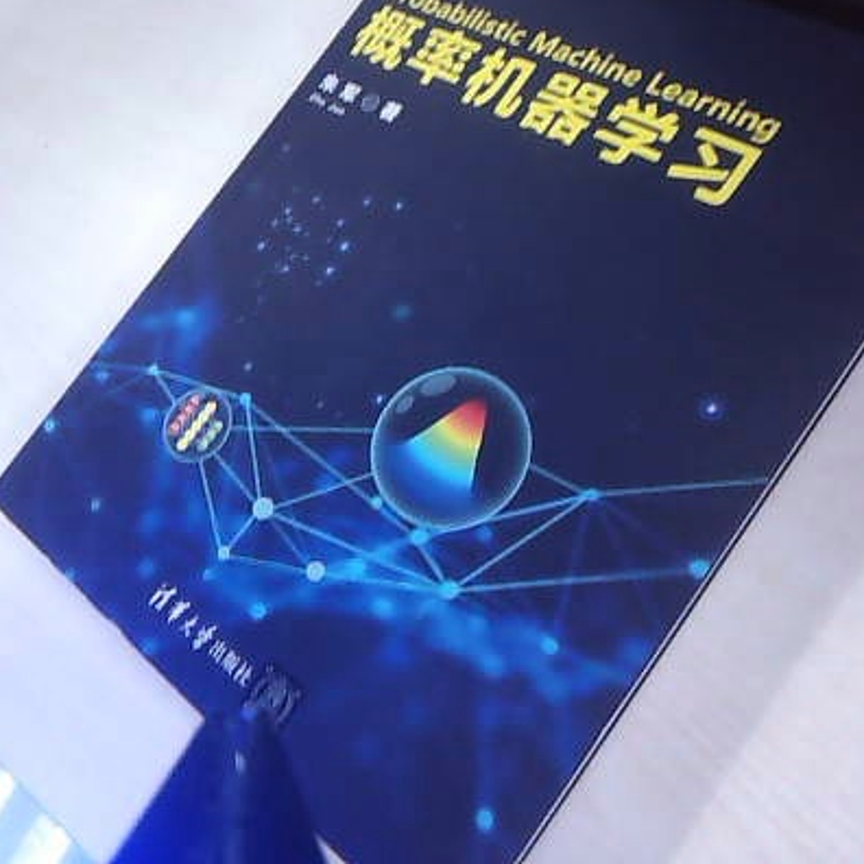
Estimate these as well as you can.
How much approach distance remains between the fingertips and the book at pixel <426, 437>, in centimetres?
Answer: Approx. 16.8 cm.
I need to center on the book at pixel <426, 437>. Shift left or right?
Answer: Right.
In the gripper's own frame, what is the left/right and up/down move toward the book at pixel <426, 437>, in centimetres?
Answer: Right by 3.1 cm, then down by 9.3 cm.
